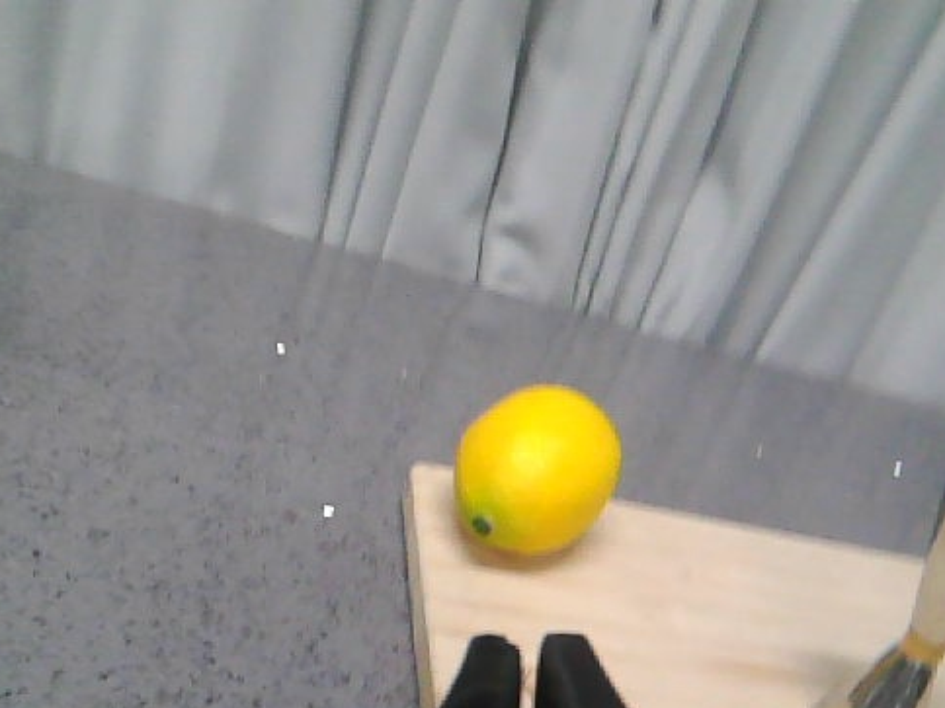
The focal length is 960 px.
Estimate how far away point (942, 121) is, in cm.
74.8
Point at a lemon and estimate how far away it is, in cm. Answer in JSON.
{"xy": [537, 467], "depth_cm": 38.0}
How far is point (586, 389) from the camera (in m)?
0.646
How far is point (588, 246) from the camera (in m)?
0.754
